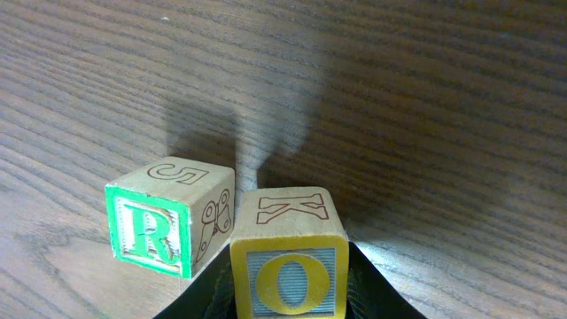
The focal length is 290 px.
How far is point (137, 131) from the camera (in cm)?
11.4
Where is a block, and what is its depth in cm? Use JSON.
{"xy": [170, 200], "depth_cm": 8.2}
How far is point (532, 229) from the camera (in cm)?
8.6
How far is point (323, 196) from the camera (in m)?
0.09
